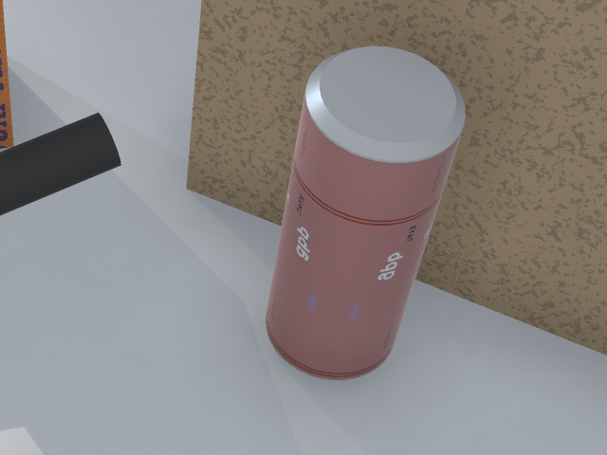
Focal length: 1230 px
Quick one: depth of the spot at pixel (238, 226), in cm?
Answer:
53.0
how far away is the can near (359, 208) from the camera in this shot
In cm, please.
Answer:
40.3
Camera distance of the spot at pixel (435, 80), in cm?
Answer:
40.6
